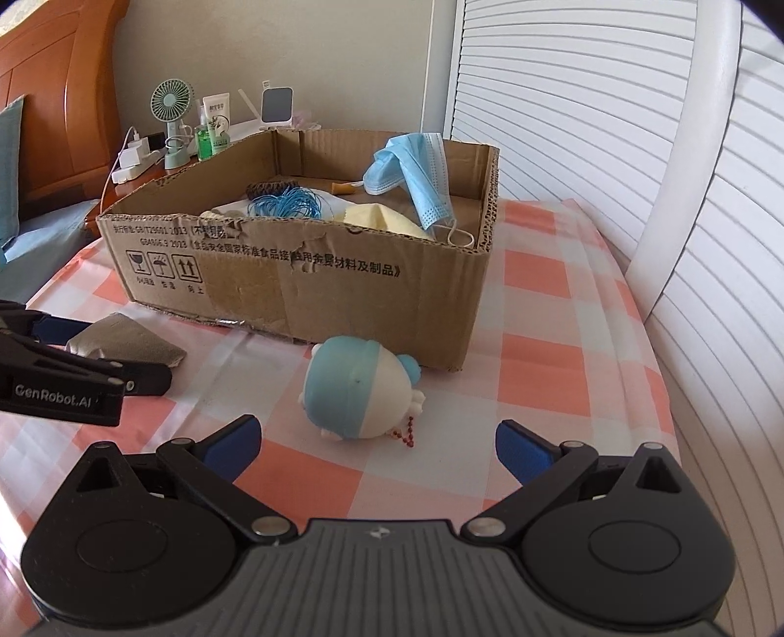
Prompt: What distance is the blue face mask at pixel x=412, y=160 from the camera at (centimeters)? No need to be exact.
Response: 25cm

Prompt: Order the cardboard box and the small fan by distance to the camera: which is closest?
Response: The cardboard box

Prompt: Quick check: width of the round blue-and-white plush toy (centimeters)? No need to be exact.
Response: 6cm

